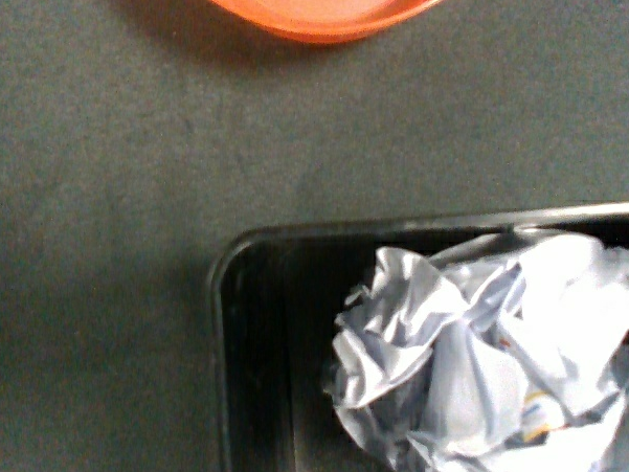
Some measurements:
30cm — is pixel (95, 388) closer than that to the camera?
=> yep
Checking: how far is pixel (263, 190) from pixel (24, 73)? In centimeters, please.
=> approx. 9.3cm
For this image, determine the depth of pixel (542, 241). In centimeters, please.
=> approx. 12.5cm
